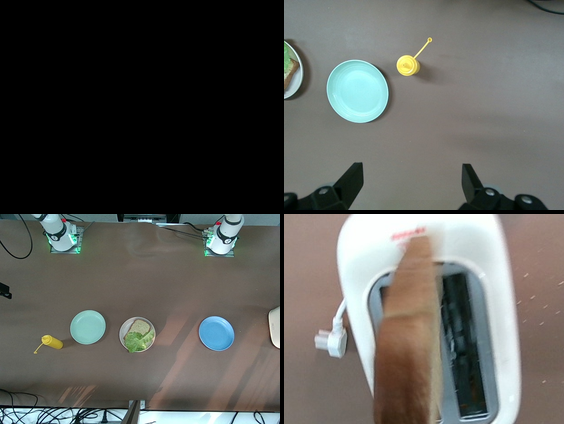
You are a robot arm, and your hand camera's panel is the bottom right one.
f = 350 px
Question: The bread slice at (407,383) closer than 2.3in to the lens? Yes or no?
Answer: no

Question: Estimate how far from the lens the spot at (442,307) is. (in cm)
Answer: 27.4

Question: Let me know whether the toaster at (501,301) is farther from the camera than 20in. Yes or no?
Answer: no

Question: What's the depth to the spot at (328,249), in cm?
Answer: 42.1

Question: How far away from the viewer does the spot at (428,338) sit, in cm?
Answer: 11.7

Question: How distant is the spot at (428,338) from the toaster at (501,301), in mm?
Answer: 153

